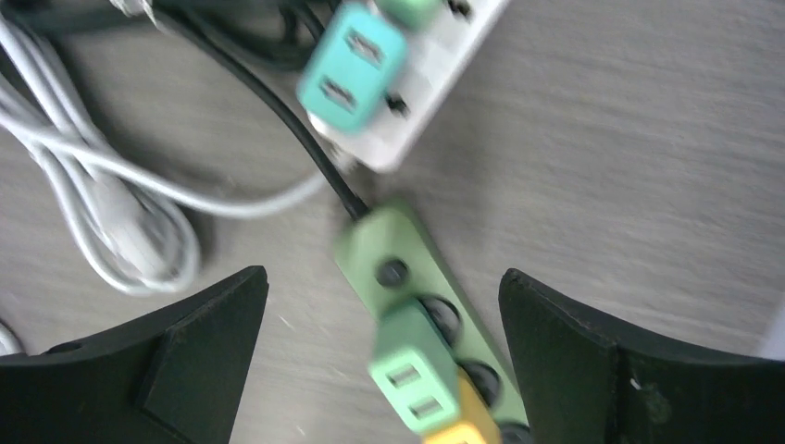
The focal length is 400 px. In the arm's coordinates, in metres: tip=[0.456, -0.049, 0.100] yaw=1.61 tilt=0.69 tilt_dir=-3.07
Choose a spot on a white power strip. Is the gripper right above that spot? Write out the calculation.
White power strip: at (442, 46)
Spot straight below the gripper: (384, 242)
Gap right in the image ~ 0.027 m
Gap up in the image ~ 0.091 m
Image right, in the arm's axes = (cos(yaw), sin(yaw)) = (cos(1.61), sin(1.61)) = (-0.039, 0.999)
Image up, in the arm's axes = (-sin(yaw), cos(yaw)) = (-0.999, -0.039)
Move = gap right * image right + gap up * image up = 0.027 * (-0.039, 0.999) + 0.091 * (-0.999, -0.039) = (-0.092, 0.023) m
Goal = tip + move = (0.456, -0.049) + (-0.092, 0.023) = (0.364, -0.026) m
Distance to move = sqrt((-0.092)**2 + 0.023**2) = 0.095 m
Lined up (within 0.02 m)? 0.095 >= 0.02, so no
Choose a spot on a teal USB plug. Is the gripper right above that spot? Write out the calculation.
Teal USB plug: at (358, 57)
Spot straight below the gripper: (384, 242)
Gap right in the image ~ -0.007 m
Gap up in the image ~ 0.078 m
Image right, in the arm's axes = (cos(yaw), sin(yaw)) = (cos(1.61), sin(1.61)) = (-0.039, 0.999)
Image up, in the arm's axes = (-sin(yaw), cos(yaw)) = (-0.999, -0.039)
Move = gap right * image right + gap up * image up = -0.007 * (-0.039, 0.999) + 0.078 * (-0.999, -0.039) = (-0.078, -0.010) m
Goal = tip + move = (0.456, -0.049) + (-0.078, -0.010) = (0.378, -0.059) m
Distance to move = sqrt((-0.078)**2 + (-0.010)**2) = 0.079 m
Lined up (within 0.02 m)? 0.079 >= 0.02, so no
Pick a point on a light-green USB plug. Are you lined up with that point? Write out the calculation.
Light-green USB plug: at (413, 367)
Spot straight below the gripper: (384, 242)
Gap right in the image ~ 0.013 m
Gap up in the image ~ -0.043 m
Image right, in the arm's axes = (cos(yaw), sin(yaw)) = (cos(1.61), sin(1.61)) = (-0.039, 0.999)
Image up, in the arm's axes = (-sin(yaw), cos(yaw)) = (-0.999, -0.039)
Move = gap right * image right + gap up * image up = 0.013 * (-0.039, 0.999) + (-0.043) * (-0.999, -0.039) = (0.042, 0.015) m
Goal = tip + move = (0.456, -0.049) + (0.042, 0.015) = (0.498, -0.034) m
Distance to move = sqrt(0.042**2 + 0.015**2) = 0.045 m
Lined up (within 0.02 m)? 0.045 >= 0.02, so no
